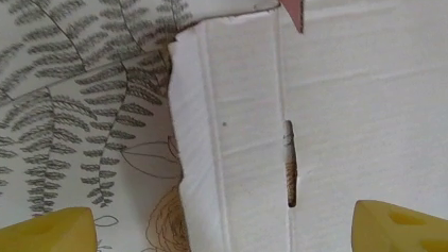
### Are the gripper fingertips closer than 20 cm to the paper box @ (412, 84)? Write 1 for yes and 0 for no.
1

